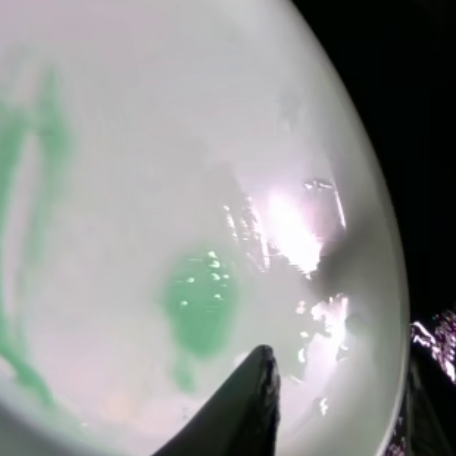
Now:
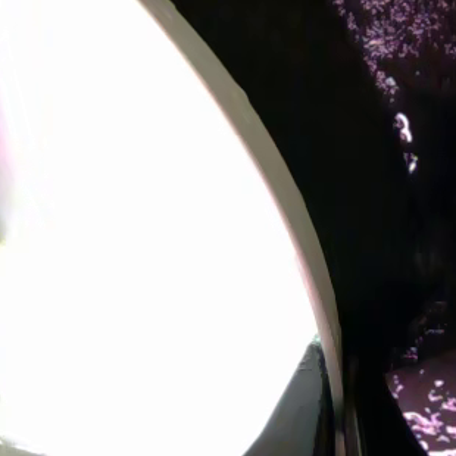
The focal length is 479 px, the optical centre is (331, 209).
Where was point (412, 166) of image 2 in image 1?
moved
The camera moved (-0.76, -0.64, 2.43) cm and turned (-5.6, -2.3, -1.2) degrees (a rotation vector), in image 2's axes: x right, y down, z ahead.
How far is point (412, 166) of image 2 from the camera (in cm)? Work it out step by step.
Same point in image 1: it moved, so can't triangulate
Estimated depth: about 7.8 cm
